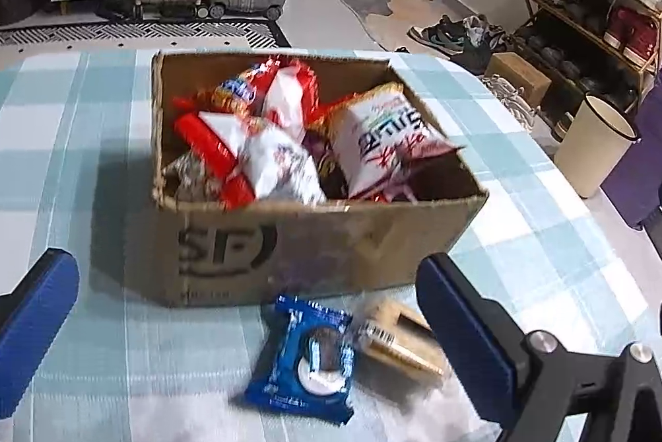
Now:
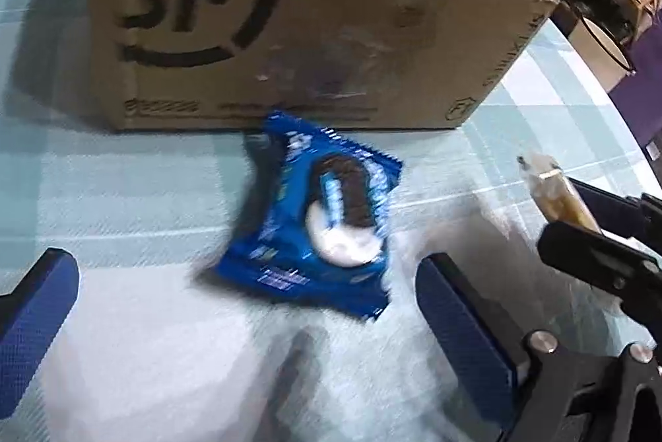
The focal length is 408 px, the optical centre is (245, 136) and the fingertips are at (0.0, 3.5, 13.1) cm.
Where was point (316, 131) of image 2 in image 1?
[307, 307]
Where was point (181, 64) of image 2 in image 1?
[217, 276]
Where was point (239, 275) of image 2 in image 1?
[257, 400]
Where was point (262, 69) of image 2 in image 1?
[269, 275]
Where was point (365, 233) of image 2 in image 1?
[335, 374]
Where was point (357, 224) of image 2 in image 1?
[330, 369]
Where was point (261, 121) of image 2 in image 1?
[271, 300]
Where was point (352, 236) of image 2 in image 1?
[325, 377]
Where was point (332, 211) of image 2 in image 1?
[314, 363]
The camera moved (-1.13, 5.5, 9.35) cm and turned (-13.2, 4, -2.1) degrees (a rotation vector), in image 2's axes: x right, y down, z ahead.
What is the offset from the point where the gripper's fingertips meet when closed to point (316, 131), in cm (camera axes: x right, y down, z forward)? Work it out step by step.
Same point in image 1: (307, 307)
Lens distortion: too large to triangulate
Depth ≈ 17.9 cm
Right of the camera = (x - centre x) · depth / focal length = (316 - 245) · 17.9 / 408 = 3.1 cm
Down from the camera = (y - centre y) · depth / focal length = (131 - 136) · 17.9 / 408 = -0.2 cm
From the fingertips = (right, down, depth) - fingertips = (3.1, -0.2, 17.9) - (0.0, 3.5, 13.1) = (3.1, -3.7, 4.8) cm
Would closing now pinch that exact spot? no
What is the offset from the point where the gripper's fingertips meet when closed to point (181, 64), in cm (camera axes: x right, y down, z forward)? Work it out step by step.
Same point in image 1: (217, 276)
Lens distortion: too large to triangulate
Depth ≈ 15.1 cm
Right of the camera = (x - centre x) · depth / focal length = (181 - 245) · 15.1 / 408 = -2.4 cm
Down from the camera = (y - centre y) · depth / focal length = (64 - 136) · 15.1 / 408 = -2.7 cm
From the fingertips = (right, down, depth) - fingertips = (-2.4, -2.7, 15.1) - (0.0, 3.5, 13.1) = (-2.4, -6.2, 2.0) cm
Would closing now pinch that exact spot? no
